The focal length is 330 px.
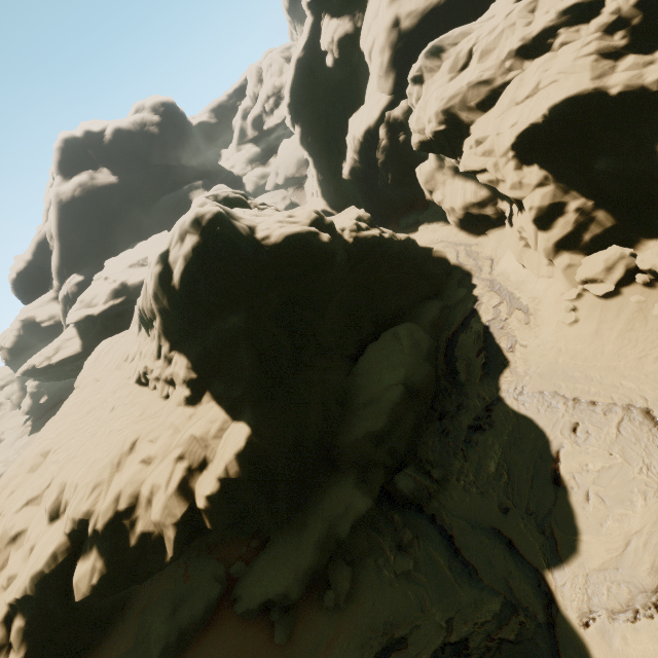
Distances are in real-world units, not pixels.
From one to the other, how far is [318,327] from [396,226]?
85.1 ft

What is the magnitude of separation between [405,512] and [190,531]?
22.2 ft

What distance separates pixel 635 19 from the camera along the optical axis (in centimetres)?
1195

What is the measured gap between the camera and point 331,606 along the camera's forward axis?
31.8 feet

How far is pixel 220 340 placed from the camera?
11.6 m

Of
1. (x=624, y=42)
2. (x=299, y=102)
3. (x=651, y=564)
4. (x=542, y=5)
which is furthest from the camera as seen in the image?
(x=299, y=102)

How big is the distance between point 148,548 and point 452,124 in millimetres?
21897

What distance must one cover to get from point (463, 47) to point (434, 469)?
20421 millimetres

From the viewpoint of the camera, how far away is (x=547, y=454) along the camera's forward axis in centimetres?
984

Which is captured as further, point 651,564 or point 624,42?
point 624,42

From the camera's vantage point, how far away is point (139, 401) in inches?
531

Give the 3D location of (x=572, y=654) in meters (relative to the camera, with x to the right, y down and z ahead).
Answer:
(4.97, 6.65, 6.73)

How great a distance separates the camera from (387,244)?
56.6 feet

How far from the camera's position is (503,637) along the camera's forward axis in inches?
294

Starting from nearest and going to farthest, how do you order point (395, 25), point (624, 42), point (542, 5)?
point (624, 42), point (542, 5), point (395, 25)

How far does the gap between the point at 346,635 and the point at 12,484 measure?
57.6 feet

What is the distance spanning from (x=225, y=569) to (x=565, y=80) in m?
22.3

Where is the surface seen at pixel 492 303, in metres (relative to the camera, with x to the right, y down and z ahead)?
(8.25, -1.27, 16.55)

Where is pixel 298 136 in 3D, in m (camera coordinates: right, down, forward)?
(-3.60, -22.89, 39.06)

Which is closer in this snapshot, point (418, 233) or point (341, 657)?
point (341, 657)

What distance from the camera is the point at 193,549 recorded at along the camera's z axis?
433 inches

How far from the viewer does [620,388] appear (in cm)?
1013

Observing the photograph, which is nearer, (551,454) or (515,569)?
(515,569)
